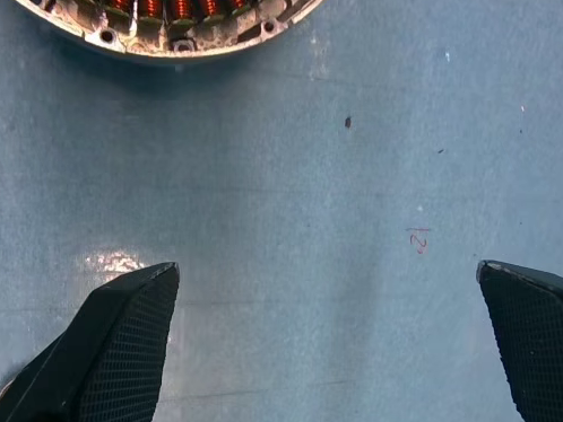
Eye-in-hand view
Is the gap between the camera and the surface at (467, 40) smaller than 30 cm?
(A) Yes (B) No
A
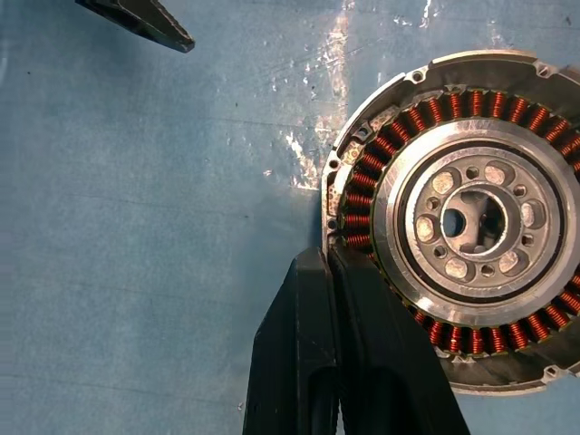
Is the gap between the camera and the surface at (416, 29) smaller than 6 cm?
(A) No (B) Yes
A
